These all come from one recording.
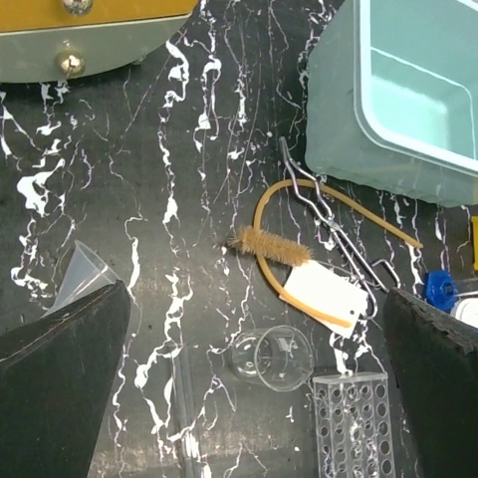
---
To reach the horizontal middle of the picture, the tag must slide left.
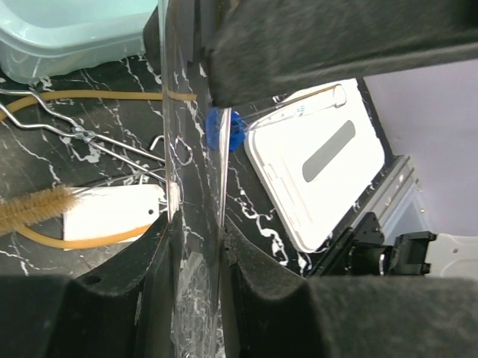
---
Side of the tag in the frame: left.
